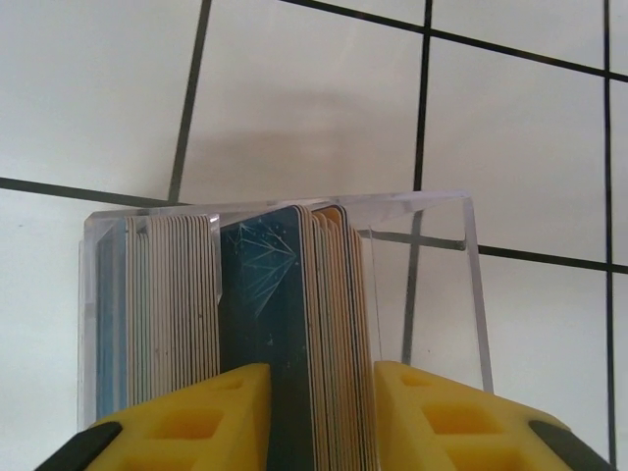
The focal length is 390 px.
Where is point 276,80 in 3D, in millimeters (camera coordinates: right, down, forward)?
(-16, -67, 163)

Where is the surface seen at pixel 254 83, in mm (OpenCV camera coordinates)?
(-25, -65, 161)

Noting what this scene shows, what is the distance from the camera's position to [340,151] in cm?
16.4

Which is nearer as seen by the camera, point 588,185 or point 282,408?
point 282,408

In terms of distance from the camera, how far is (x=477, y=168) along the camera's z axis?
0.176m

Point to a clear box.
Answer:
[437,285]

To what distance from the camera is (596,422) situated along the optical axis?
17.0 cm

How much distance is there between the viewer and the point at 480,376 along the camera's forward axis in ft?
0.534

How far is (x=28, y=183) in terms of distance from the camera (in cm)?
14.0

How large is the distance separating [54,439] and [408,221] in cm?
15.4

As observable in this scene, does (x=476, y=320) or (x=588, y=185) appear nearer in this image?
(x=476, y=320)

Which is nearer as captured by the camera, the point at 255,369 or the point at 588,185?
the point at 255,369

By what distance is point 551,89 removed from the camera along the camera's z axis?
7.47 inches

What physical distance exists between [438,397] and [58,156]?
0.494 ft

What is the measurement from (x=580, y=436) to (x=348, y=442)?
14.5cm

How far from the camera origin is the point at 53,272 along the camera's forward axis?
13.7cm

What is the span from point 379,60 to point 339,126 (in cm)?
3.8

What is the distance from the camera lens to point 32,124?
0.468 feet
